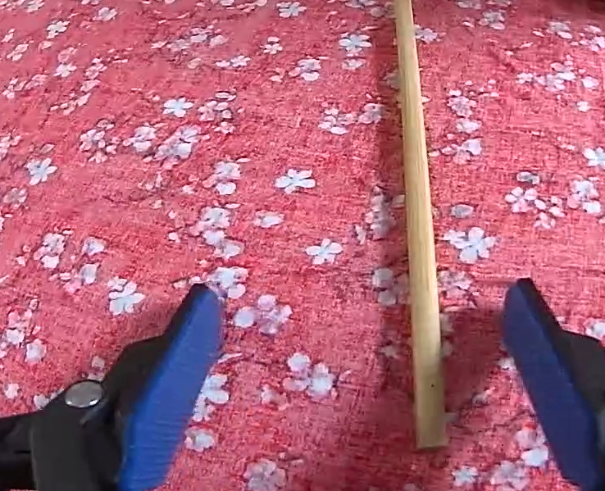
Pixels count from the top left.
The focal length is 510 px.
**how much behind the chopstick seen at (411, 171) is the spot at pixel (98, 91)**
36 mm

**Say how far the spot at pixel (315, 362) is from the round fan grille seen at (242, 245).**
This photo doesn't show any round fan grille.

**What is the distance between the camera and the red cloth seen at (38, 138)?**
165 mm

**Measured from the camera, is the spot at pixel (337, 297) farther than the spot at pixel (177, 148)?**
no

**distance camera the spot at pixel (29, 185)**
155 mm

